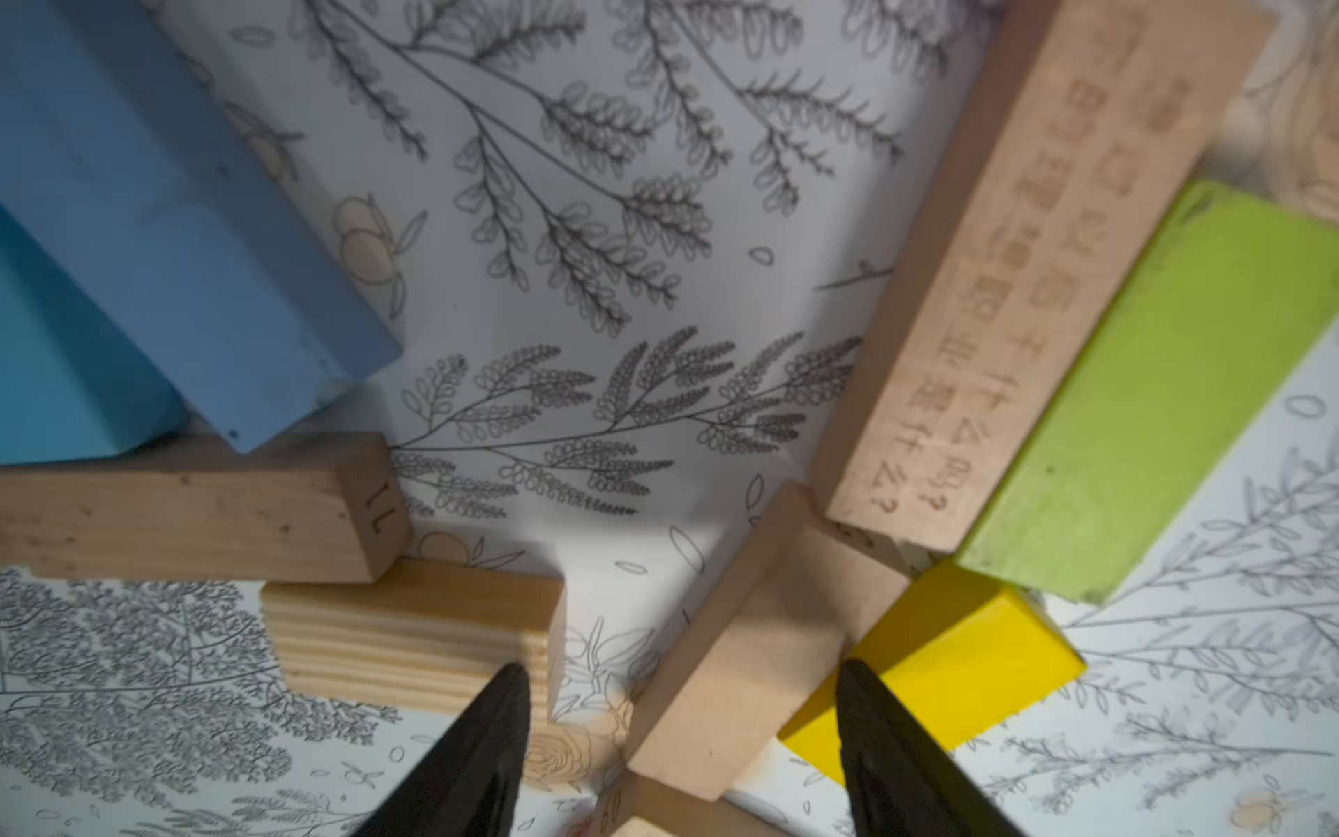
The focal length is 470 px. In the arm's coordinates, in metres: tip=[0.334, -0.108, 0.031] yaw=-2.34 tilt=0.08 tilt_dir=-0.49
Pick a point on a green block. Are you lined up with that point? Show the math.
Green block: at (1224, 303)
Where the gripper would land: (677, 650)
Error right in the picture ≈ 0.074 m
Error up in the picture ≈ 0.072 m
Picture right, in the arm's axes = (cos(yaw), sin(yaw)) = (cos(-2.34), sin(-2.34)) = (-0.696, -0.718)
Picture up, in the arm's axes = (-sin(yaw), cos(yaw)) = (0.718, -0.696)
Move = error right × picture right + error up × picture up = 0.074 × (-0.696, -0.718) + 0.072 × (0.718, -0.696) = (0.000, -0.103) m
Target = tip + move = (0.334, -0.108) + (0.000, -0.103) = (0.334, -0.211) m
Length of the move = √(0.000² + (-0.103)²) = 0.103 m
Lined up (within 0.02 m)? 0.103 ≥ 0.02, so no
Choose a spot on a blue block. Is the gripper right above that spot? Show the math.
Blue block: at (137, 190)
Where the gripper would land: (677, 650)
Error right in the picture ≈ -0.076 m
Error up in the picture ≈ 0.085 m
Picture right, in the arm's axes = (cos(yaw), sin(yaw)) = (cos(-2.34), sin(-2.34)) = (-0.696, -0.718)
Picture up, in the arm's axes = (-sin(yaw), cos(yaw)) = (0.718, -0.696)
Move = error right × picture right + error up × picture up = -0.076 × (-0.696, -0.718) + 0.085 × (0.718, -0.696) = (0.114, -0.005) m
Target = tip + move = (0.334, -0.108) + (0.114, -0.005) = (0.448, -0.113) m
Length of the move = √(0.114² + (-0.005)²) = 0.114 m
Lined up (within 0.02 m)? 0.114 ≥ 0.02, so no
